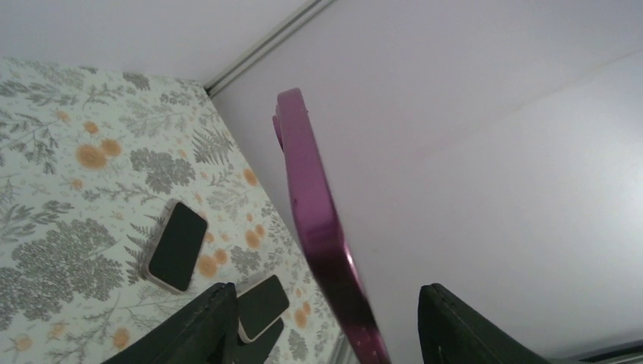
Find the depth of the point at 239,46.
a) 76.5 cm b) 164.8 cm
a
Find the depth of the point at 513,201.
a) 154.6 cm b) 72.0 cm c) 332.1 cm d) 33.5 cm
b
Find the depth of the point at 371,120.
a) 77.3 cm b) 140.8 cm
a
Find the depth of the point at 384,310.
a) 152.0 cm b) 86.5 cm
b
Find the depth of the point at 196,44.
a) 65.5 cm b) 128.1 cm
a
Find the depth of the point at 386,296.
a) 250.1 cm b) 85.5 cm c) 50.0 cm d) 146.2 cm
b
